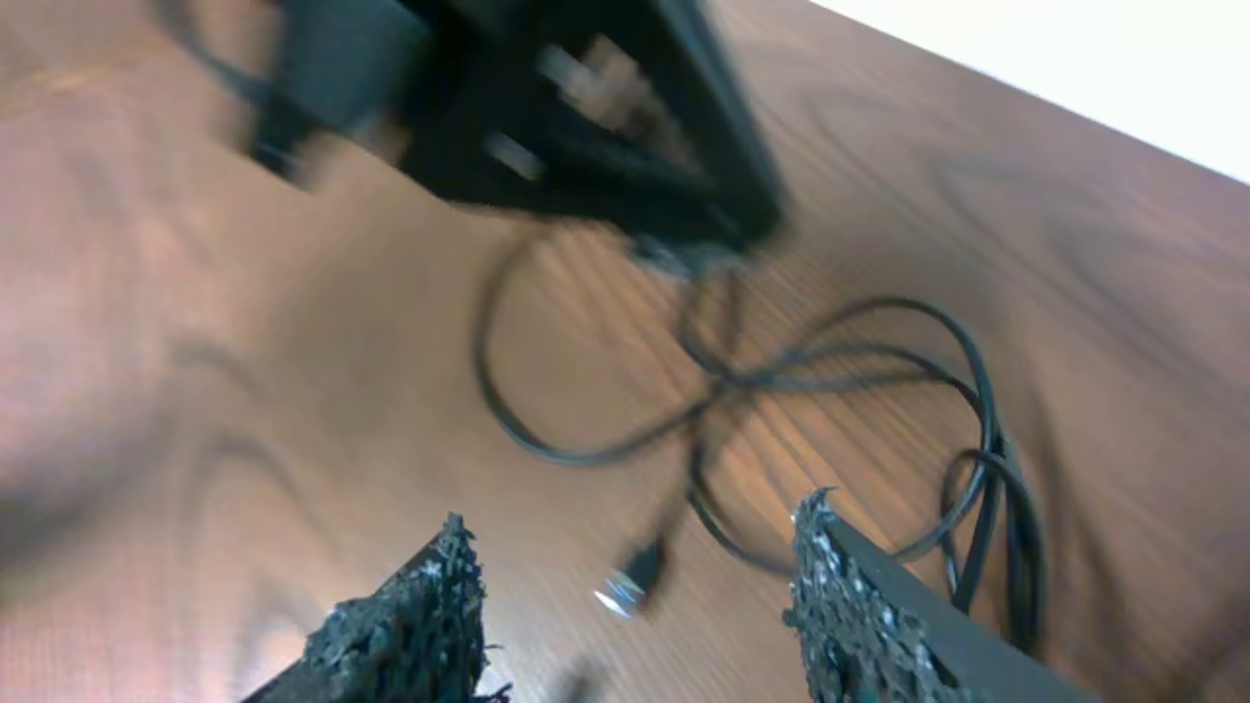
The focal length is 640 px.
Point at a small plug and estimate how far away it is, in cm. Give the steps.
Position in the image: (631, 584)
Opposite edges: (609, 609), (665, 552)
Apparent size = sqrt((665 - 609)^2 + (609 - 552)^2) = 80 px
True size ≈ 3.6 cm
Distance = focal length * true size / apparent size = 640 * 3.6 / 80 = 28.8 cm
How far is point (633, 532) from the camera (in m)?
0.30
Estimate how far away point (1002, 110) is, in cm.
42.6
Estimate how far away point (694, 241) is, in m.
0.15
